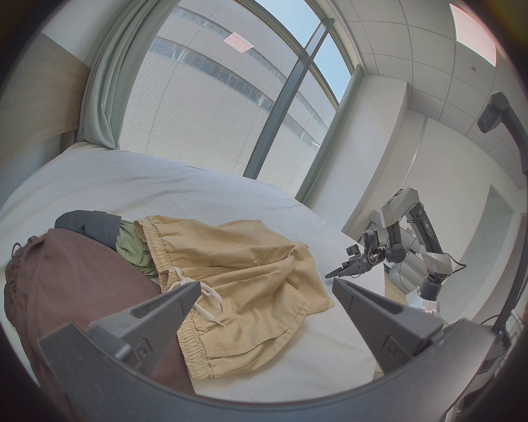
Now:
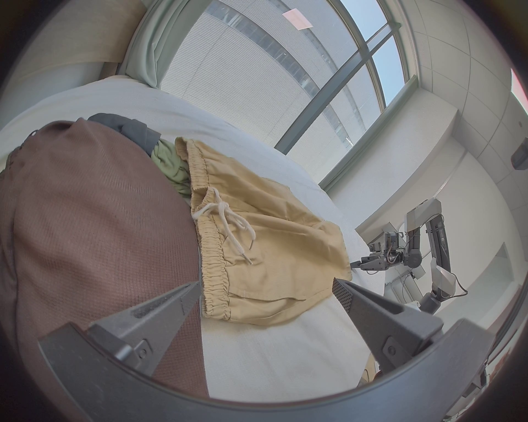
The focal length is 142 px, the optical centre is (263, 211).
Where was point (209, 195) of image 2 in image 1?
[171, 276]
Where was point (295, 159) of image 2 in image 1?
[268, 177]
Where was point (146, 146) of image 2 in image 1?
[109, 241]
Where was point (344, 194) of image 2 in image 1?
[323, 198]
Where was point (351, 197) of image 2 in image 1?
[330, 199]
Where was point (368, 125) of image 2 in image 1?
[328, 124]
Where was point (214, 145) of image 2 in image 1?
[176, 204]
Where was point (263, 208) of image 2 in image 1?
[227, 265]
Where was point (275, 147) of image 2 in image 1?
[245, 172]
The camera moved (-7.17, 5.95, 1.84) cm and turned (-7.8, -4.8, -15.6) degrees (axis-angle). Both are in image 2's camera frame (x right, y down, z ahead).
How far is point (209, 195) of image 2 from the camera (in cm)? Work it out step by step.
Match in image 1: (171, 276)
Lens distortion: too large to triangulate
Estimated depth ≈ 19.5 cm
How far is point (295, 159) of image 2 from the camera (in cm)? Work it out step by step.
Match in image 1: (268, 177)
Lens distortion: small
Without the rotation = (268, 177) rotated by (7.8, 4.8, 15.6) degrees = (292, 160)
Disparity in x = 292 - 295 = -3 px, too small to triangulate
Estimated depth ≈ 164.6 cm
